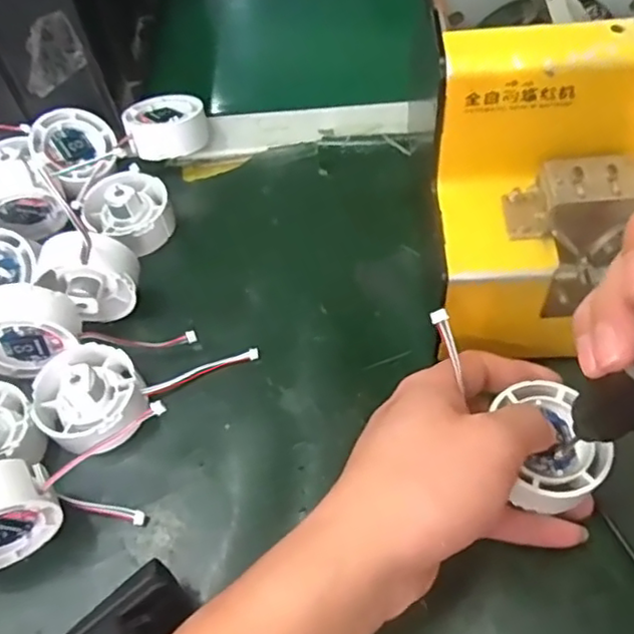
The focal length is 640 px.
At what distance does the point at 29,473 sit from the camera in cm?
29.0

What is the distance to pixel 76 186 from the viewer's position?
0.422m

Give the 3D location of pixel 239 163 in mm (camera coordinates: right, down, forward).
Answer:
(-55, -109, 455)

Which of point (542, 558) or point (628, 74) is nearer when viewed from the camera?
point (628, 74)

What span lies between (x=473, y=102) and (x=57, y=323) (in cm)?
23.3

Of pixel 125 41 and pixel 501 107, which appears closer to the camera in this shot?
pixel 501 107

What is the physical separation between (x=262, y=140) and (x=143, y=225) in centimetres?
11.5

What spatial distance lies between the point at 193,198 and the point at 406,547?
0.302 meters

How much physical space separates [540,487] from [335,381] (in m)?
0.118

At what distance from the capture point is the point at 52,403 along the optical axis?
1.116 feet

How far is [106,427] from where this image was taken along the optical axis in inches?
12.69

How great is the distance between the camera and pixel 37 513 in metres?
0.294

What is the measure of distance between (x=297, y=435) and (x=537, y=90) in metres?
0.194

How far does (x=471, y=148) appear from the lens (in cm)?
29.0

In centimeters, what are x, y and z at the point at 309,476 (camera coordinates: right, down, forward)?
(-0.4, 7.7, 31.1)

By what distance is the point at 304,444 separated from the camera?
12.72 inches

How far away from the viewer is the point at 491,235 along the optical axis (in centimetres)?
29.0

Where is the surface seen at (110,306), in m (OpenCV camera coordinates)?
(-0.121, -0.006, 0.378)

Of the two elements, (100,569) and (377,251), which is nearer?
(100,569)

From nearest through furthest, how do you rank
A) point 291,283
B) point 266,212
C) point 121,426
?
point 121,426 → point 291,283 → point 266,212

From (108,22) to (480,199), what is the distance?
32.6 cm

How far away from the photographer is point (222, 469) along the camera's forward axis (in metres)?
0.323

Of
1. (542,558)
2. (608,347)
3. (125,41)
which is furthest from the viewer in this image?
(125,41)
